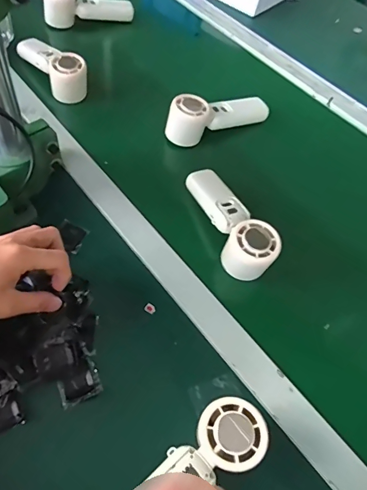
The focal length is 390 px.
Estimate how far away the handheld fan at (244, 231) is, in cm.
48.9
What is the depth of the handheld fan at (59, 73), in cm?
63.4
